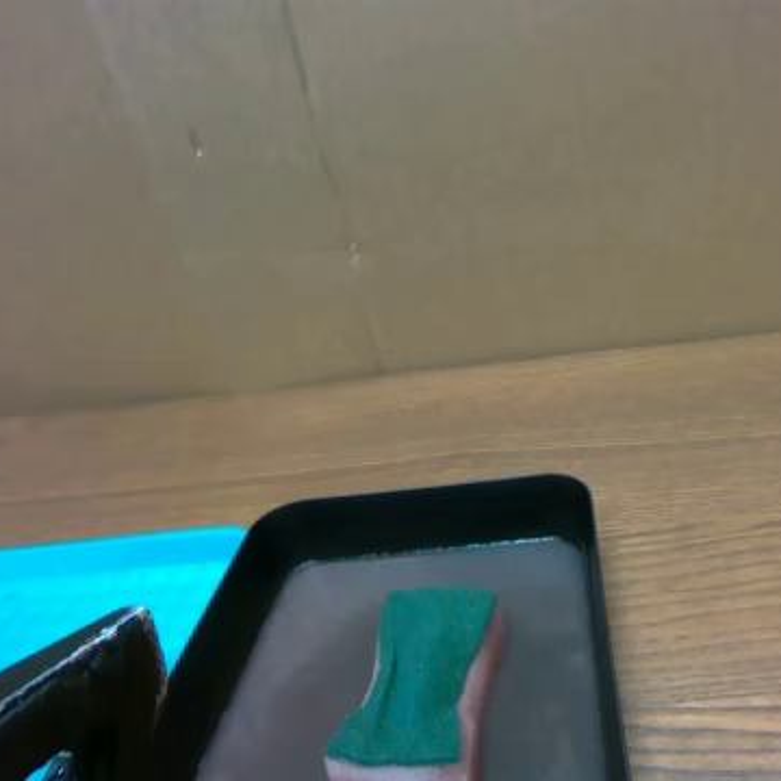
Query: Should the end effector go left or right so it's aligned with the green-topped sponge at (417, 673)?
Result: Left, as far as I can tell.
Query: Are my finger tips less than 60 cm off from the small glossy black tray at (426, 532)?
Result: yes
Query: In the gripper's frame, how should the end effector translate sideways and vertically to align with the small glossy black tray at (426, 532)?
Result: Move 4.1 cm to the left and 17.1 cm down.
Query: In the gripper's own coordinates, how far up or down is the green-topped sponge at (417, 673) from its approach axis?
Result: The up/down offset of the green-topped sponge at (417, 673) from the tool axis, in gripper coordinates, is 15.8 cm down.
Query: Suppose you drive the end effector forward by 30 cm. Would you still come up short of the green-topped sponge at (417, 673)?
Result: no
